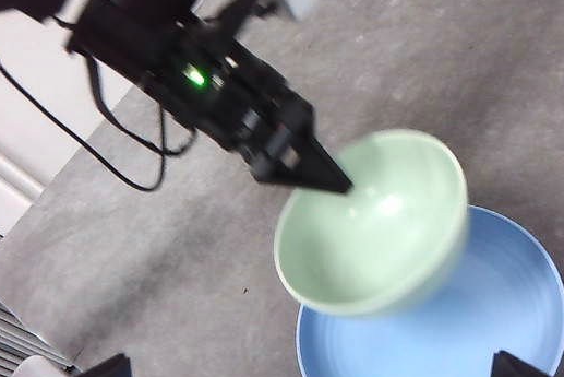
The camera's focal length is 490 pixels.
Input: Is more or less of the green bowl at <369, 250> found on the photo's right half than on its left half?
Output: More.
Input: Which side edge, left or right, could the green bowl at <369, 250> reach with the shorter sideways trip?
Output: Right.
